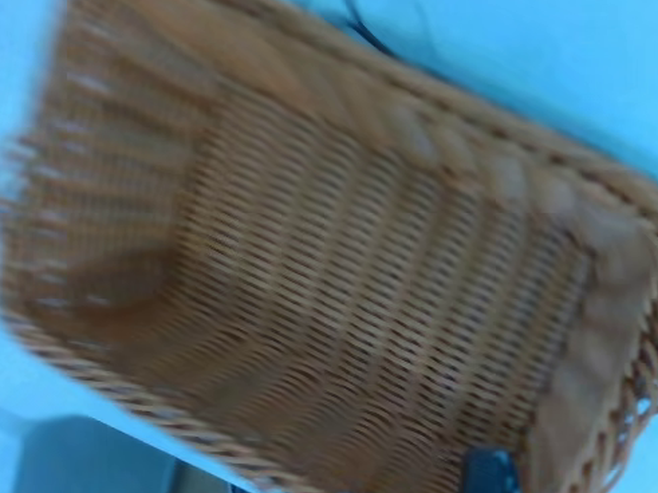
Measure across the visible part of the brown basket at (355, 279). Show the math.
Real size ≈ 20.8 cm
Edges: (240, 474), (438, 79)
Apparent size = √((438 − 240)² + (474 − 79)²) = 442 px
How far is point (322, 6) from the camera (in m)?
0.452
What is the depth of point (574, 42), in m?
0.407
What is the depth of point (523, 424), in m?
0.433
